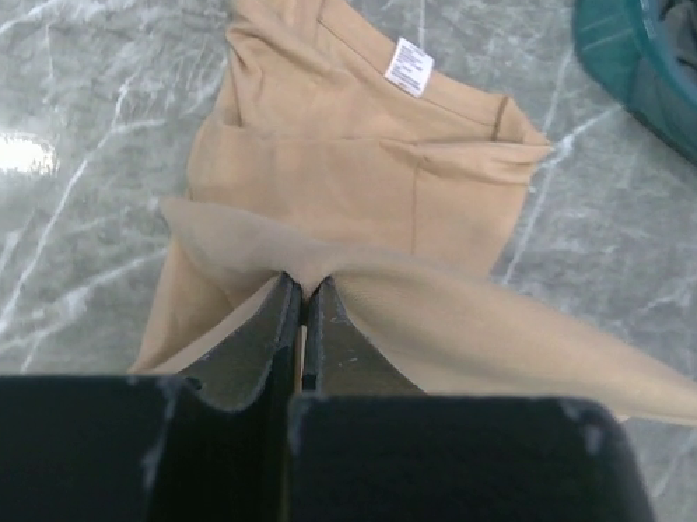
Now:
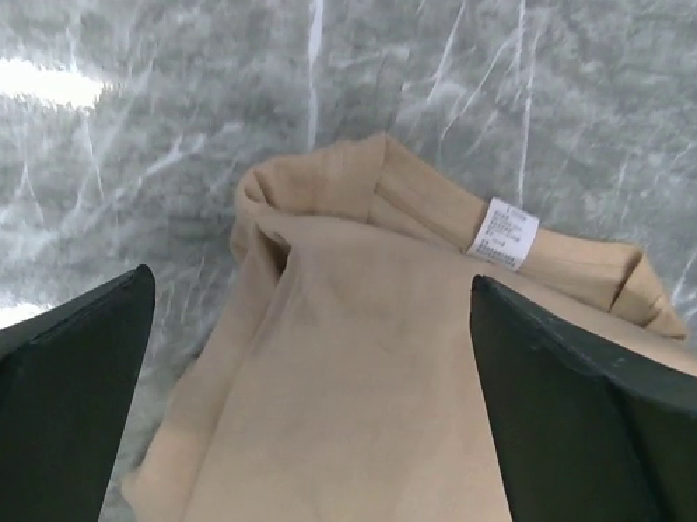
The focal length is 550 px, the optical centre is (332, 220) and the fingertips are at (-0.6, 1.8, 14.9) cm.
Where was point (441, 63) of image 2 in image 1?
out of view
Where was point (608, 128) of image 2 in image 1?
[478, 11]
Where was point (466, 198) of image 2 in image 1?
[382, 38]
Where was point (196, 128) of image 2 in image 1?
out of view
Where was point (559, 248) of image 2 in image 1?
[449, 87]
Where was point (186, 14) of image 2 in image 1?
out of view
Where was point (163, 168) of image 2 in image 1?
out of view
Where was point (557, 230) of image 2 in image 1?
[448, 75]
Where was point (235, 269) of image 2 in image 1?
[226, 56]
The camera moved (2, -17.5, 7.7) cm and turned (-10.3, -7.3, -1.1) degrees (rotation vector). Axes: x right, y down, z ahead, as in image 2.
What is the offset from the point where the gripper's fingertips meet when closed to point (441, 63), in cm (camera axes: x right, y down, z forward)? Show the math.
Match in image 1: out of view, so can't triangulate
Depth by eye: about 24.3 cm
Right of the camera = (x - centre x) * depth / focal length = (441 - 332) * 24.3 / 550 = 4.8 cm
Down from the camera = (y - centre y) * depth / focal length = (63 - 220) * 24.3 / 550 = -6.9 cm
From the fingertips = (right, down, depth) - fingertips = (4.8, -6.9, 24.3) - (-0.6, 1.8, 14.9) = (5.4, -8.7, 9.4) cm
Is that point where the fingertips would close? no
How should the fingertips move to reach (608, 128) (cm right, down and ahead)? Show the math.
Match in image 1: (478, 11)
Lens distortion: small
With the camera's turn undone = (478, 11) rotated by (10.3, 7.3, 1.1) degrees = (580, -121)
Shift in y = -121 - 128 = -249 px
Pixels from centre = -121 - 220 = -341 px
Depth = (focal length * move down - pixels from centre * move ahead) / shift = (550 * (-17.5) - (-341) * 7.7) / (-249) = (-9625 - (-2625.7)) / (-249) = -6999.3 / (-249) = 28.1 cm
Right of the camera = (x - centre x) * depth / focal length = (608 - 332) * 28.1 / 550 = 14.1 cm
Down from the camera = (y - centre y) * depth / focal length = (128 - 220) * 28.1 / 550 = -4.7 cm
From the fingertips = (right, down, depth) - fingertips = (14.1, -4.7, 28.1) - (-0.6, 1.8, 14.9) = (14.7, -6.5, 13.2) cm
Is that point where the fingertips would close? no
